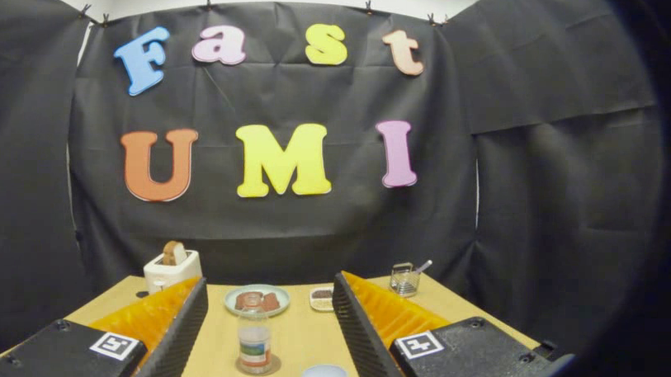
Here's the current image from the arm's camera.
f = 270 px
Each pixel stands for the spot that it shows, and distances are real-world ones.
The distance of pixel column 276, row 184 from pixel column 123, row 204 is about 61.9 cm.
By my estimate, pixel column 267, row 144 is 94.8 cm from the camera.
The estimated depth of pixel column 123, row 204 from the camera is 77.8 cm.
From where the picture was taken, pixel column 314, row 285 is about 93.2 cm away.
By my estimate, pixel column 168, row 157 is 83.9 cm from the camera.
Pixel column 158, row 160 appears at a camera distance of 82.6 cm.
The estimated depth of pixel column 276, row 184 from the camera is 95.4 cm.
